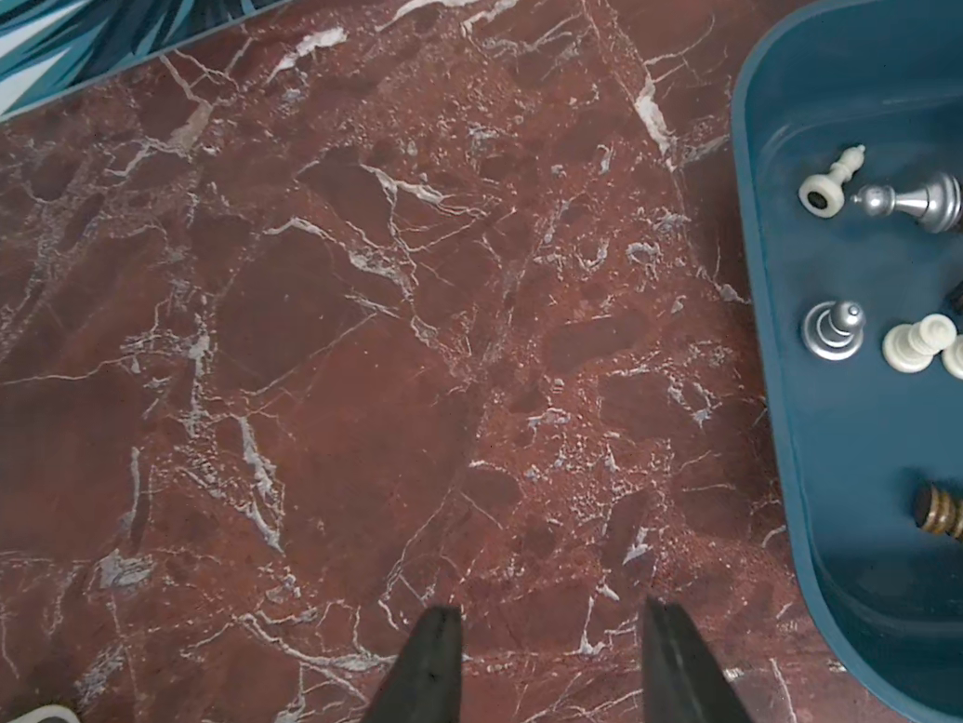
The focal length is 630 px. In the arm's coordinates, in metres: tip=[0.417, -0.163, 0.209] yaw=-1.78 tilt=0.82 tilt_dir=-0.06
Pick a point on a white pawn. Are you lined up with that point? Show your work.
White pawn: at (918, 339)
Going straight down, the gripper lands at: (619, 551)
Gap right in the image ≈ 0.128 m
Gap up in the image ≈ 0.077 m
Image right, in the arm's axes = (cos(yaw), sin(yaw)) = (cos(-1.78), sin(-1.78)) = (-0.208, -0.978)
Image up, in the arm's axes = (-sin(yaw), cos(yaw)) = (0.978, -0.208)
Move = gap right × image right + gap up × image up = 0.128 × (-0.208, -0.978) + 0.077 × (0.978, -0.208) = (0.049, -0.141) m
Goal = tip + move = (0.417, -0.163) + (0.049, -0.141) = (0.466, -0.304) m
Distance to move = √(0.049² + (-0.141)²) = 0.149 m
Lined up (within 0.02 m)? 0.149 ≥ 0.02, so no
